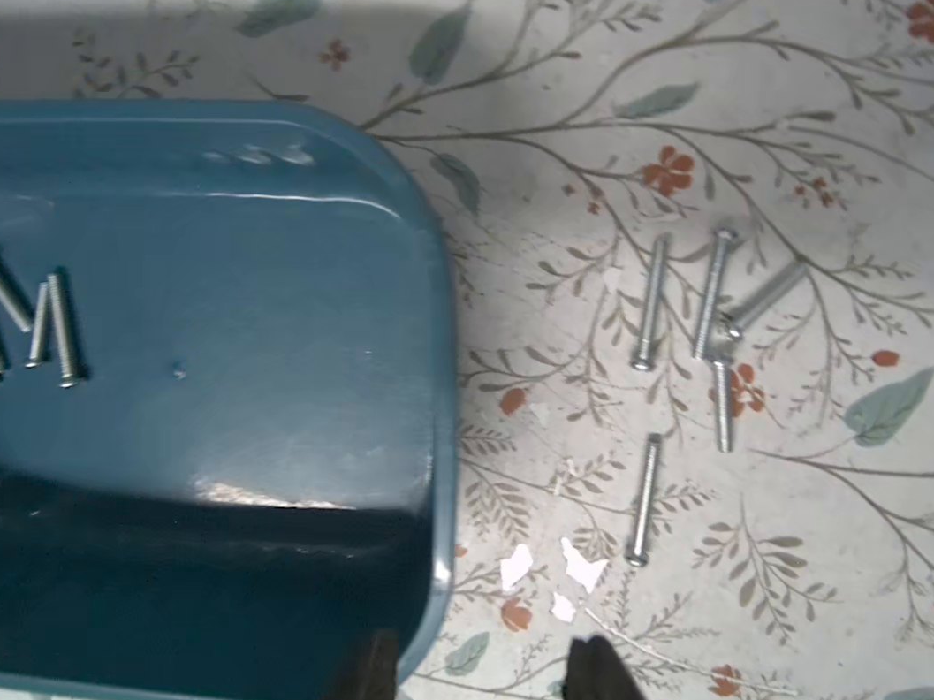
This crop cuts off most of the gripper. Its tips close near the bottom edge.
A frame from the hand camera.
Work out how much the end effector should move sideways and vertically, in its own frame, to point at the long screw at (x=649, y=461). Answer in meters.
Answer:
Right: 0.057 meters and down: 0.049 meters.
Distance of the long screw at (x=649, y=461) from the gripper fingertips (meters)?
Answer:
0.134 meters.
